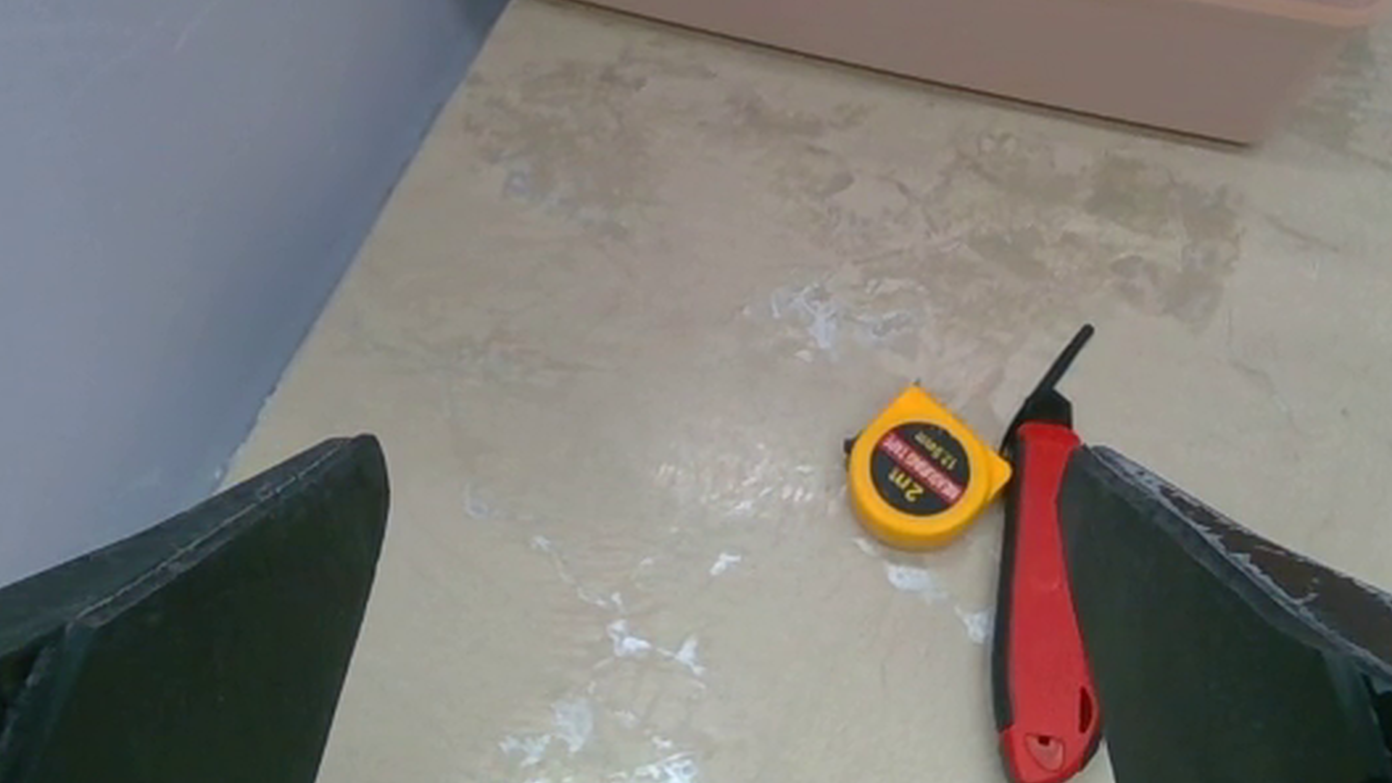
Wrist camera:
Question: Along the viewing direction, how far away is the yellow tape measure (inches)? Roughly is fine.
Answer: Roughly 18 inches.

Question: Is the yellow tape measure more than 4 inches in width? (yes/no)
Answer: No.

